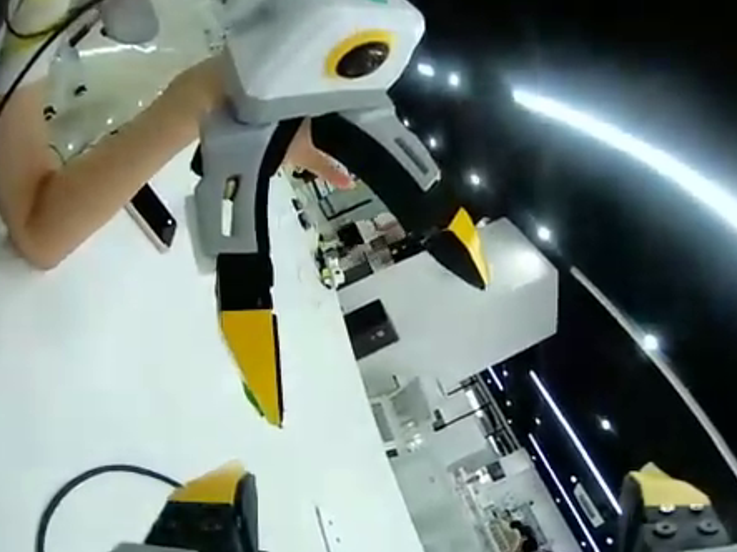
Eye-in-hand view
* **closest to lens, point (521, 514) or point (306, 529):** point (306, 529)
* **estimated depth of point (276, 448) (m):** 0.60
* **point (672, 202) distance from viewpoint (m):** 1.82
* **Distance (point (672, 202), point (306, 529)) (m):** 2.88
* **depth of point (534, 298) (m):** 3.48
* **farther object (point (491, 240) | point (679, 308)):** point (491, 240)
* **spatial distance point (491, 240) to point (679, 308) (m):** 2.19
